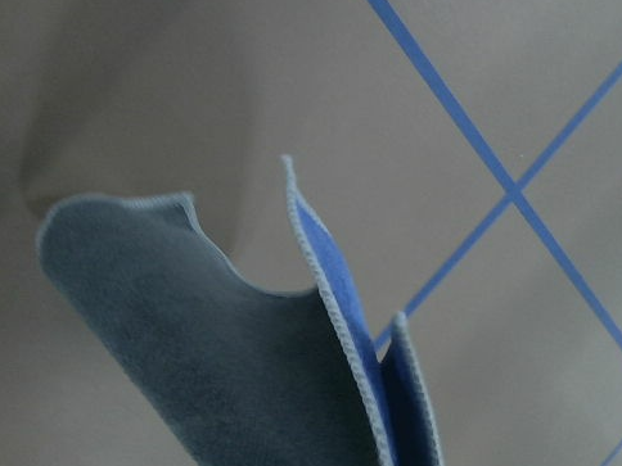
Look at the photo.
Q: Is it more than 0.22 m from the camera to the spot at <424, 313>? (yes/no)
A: yes
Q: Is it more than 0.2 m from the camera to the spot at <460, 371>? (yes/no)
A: yes
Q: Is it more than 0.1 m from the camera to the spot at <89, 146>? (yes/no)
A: yes
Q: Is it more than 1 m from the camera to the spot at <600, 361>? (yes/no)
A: no
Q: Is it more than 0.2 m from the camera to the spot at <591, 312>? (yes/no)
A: yes
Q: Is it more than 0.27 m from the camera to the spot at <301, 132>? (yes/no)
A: yes
